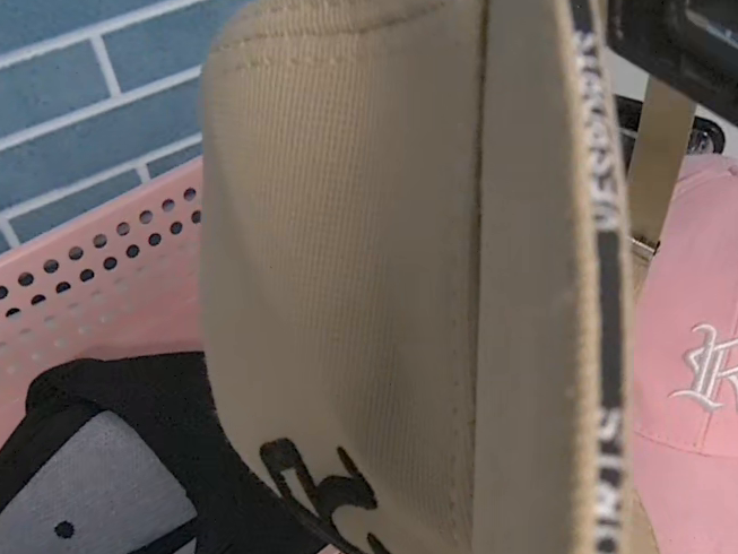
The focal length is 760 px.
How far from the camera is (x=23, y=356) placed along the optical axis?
0.463 meters

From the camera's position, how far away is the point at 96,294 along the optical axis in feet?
1.546

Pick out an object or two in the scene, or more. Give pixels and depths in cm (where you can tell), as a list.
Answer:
- pink cap [737,387]: 36.7 cm
- black lettered band [601,457]
- crown [362,259]

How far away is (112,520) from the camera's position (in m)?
0.406

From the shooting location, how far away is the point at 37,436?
0.430 m

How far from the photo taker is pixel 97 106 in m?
0.531

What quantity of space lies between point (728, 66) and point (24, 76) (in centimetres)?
43.9

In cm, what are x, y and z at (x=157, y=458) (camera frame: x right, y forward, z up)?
(-11.3, 42.5, -9.5)

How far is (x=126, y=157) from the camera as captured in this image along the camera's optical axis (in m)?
0.559

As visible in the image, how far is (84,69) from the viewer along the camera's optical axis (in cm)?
51.5

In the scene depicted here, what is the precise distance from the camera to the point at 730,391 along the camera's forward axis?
367 mm

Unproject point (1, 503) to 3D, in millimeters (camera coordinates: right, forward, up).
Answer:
(-185, 406, -111)
